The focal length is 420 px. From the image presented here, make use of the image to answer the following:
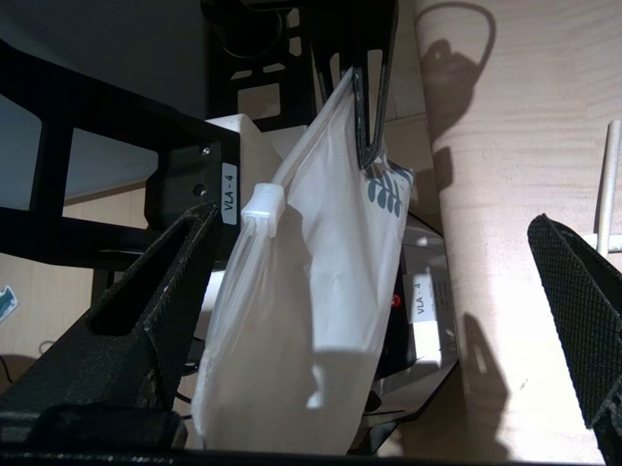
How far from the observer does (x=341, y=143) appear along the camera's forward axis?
0.566ft

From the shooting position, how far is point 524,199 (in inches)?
13.31

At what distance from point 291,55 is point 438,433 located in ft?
2.675

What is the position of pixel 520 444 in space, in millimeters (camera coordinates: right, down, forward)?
(152, 153, 293)

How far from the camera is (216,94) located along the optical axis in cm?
60.7

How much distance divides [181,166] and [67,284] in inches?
55.48

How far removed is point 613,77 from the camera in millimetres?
338

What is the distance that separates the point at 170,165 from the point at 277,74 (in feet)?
1.134

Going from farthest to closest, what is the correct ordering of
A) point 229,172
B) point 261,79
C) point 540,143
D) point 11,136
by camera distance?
point 261,79, point 540,143, point 229,172, point 11,136

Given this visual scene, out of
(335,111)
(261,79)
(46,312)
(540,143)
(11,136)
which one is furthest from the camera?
(46,312)

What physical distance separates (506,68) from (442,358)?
1.792ft

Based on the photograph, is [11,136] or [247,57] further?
[247,57]

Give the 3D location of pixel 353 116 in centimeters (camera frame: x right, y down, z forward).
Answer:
(1.9, -5.2, 18.6)

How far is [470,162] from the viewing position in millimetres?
363

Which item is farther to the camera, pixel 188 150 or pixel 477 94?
pixel 477 94

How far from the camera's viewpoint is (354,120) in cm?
18.6

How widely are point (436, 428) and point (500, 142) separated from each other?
2.489ft

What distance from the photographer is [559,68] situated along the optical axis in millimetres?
356

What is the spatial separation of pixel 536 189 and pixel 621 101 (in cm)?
10.3

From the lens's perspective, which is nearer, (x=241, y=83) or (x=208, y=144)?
(x=208, y=144)

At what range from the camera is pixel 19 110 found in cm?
23.5

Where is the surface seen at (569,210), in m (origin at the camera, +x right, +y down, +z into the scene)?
(0.209, -0.018, 0.324)

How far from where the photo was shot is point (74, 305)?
1417 millimetres
